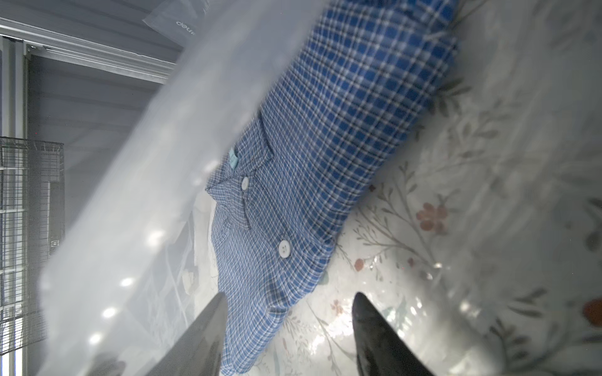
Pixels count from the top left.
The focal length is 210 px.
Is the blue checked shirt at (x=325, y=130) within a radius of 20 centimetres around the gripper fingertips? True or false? True
